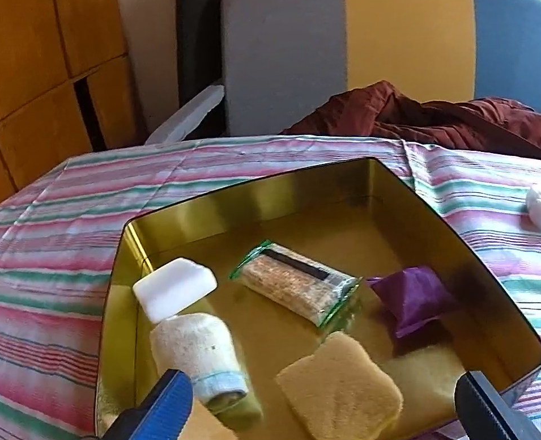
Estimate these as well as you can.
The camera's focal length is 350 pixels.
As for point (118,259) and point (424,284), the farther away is point (118,259).
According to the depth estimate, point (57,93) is 0.927 m from the camera.
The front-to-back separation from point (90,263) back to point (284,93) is 0.630 m.
